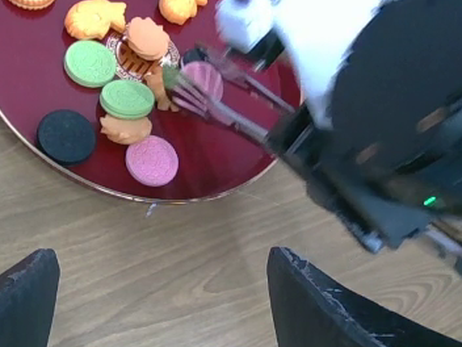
Turn this picture through a half turn: is the cookies then on the left or right of it?
Answer:
Right.
Suppose the right side of the image were blacked out. Would the cookies be hidden?
Answer:
No.
